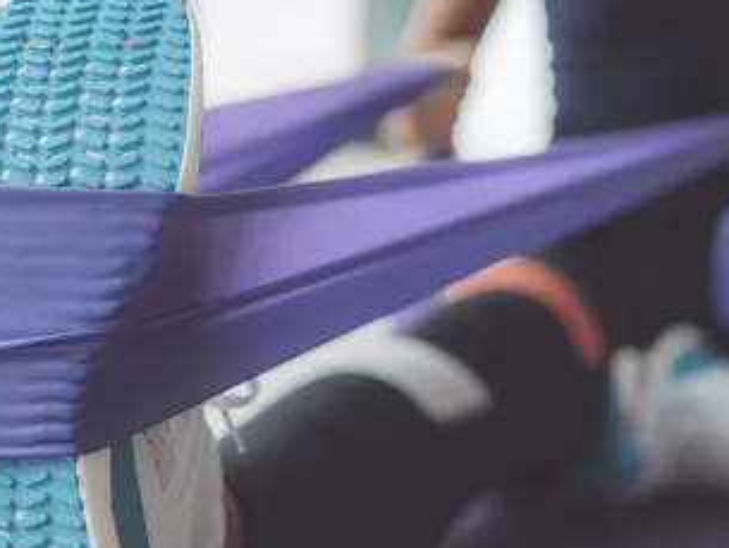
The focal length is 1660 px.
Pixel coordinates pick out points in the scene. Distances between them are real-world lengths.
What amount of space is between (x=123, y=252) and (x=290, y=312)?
0.34 ft

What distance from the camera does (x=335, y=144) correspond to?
910 millimetres

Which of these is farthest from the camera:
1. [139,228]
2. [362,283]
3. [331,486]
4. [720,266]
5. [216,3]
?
[216,3]

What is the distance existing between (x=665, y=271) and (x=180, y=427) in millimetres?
811

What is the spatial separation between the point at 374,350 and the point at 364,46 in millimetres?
2770

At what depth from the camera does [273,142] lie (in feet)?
2.71

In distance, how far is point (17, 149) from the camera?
57cm

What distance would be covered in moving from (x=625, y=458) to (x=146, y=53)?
29.9 inches

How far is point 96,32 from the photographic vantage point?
0.60 metres

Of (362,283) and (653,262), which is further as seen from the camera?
(653,262)

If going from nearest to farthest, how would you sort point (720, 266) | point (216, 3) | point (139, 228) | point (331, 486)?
point (139, 228) → point (331, 486) → point (720, 266) → point (216, 3)

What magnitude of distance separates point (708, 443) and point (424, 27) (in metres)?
0.48

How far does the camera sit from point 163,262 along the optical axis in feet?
1.89

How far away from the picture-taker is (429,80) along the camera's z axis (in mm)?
1064

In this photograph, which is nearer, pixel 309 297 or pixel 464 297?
pixel 309 297

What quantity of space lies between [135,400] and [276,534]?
0.20 meters

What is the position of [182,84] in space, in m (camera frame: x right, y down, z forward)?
(-0.06, -0.07, 0.59)

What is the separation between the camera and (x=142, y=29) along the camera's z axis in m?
0.61

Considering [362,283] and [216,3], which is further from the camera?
[216,3]

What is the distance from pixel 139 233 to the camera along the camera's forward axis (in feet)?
1.84

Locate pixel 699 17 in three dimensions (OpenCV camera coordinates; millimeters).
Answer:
(286, -219, 1411)

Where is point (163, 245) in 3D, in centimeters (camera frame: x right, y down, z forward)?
(-7, -1, 57)

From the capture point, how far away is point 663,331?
134 cm
